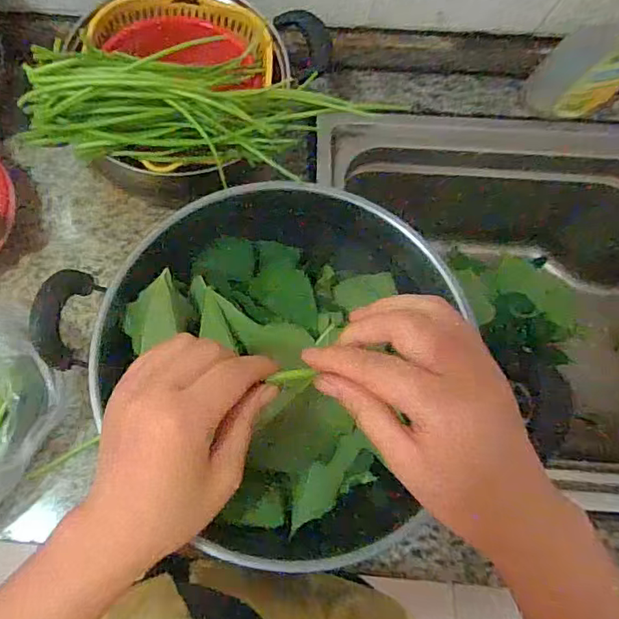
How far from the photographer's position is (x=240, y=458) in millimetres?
267

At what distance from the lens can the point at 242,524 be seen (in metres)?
0.459

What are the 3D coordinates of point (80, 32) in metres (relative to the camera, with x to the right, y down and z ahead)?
(-0.246, -0.296, 0.496)

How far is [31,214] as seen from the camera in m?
0.560

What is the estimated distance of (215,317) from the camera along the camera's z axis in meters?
0.471

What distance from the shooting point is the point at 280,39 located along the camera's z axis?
0.551 metres

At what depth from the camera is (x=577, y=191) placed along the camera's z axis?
875 millimetres

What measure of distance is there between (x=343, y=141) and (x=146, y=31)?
0.872ft

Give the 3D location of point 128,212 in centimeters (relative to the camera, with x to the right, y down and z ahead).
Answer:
(-22.6, -11.9, 58.6)

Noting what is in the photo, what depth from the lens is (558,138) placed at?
32.92 inches

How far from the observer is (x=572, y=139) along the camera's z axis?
828 millimetres

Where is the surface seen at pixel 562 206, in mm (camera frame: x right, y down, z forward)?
(365, -166, 903)

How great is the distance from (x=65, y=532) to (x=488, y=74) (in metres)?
0.722

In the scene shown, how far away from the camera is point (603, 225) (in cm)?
87.1
